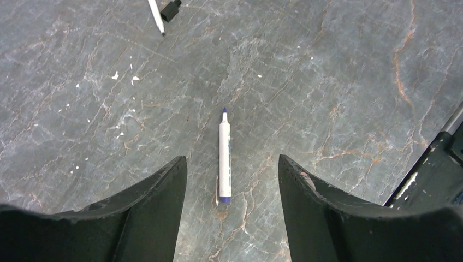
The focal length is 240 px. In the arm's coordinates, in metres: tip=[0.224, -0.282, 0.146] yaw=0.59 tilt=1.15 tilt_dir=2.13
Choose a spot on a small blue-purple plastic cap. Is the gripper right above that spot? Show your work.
Small blue-purple plastic cap: pixel (225, 199)
Spot straight below the gripper: (225, 177)
Offset right in the picture ≈ 0.001 m
Offset up in the picture ≈ -0.024 m
Picture right, in the arm's axes = (cos(yaw), sin(yaw)) = (cos(0.59), sin(0.59)) = (0.831, 0.556)
Picture up, in the arm's axes = (-sin(yaw), cos(yaw)) = (-0.556, 0.831)
Move = offset right × picture right + offset up × picture up = 0.001 × (0.831, 0.556) + (-0.024) × (-0.556, 0.831) = (0.014, -0.019) m
New position = tip + move = (0.224, -0.282) + (0.014, -0.019) = (0.238, -0.301) m
Distance to move = √(0.014² + (-0.019)²) = 0.024 m
Lined up (within 0.02 m)? 0.024 ≥ 0.02, so no
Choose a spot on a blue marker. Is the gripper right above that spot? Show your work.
Blue marker: pixel (224, 126)
Spot straight below the gripper: (225, 177)
Offset right in the picture ≈ -0.001 m
Offset up in the picture ≈ 0.060 m
Picture right, in the arm's axes = (cos(yaw), sin(yaw)) = (cos(0.59), sin(0.59)) = (0.831, 0.556)
Picture up, in the arm's axes = (-sin(yaw), cos(yaw)) = (-0.556, 0.831)
Move = offset right × picture right + offset up × picture up = -0.001 × (0.831, 0.556) + 0.060 × (-0.556, 0.831) = (-0.034, 0.049) m
New position = tip + move = (0.224, -0.282) + (-0.034, 0.049) = (0.190, -0.233) m
Distance to move = √((-0.034)² + 0.049²) = 0.060 m
Lined up (within 0.02 m)? 0.060 ≥ 0.02, so no
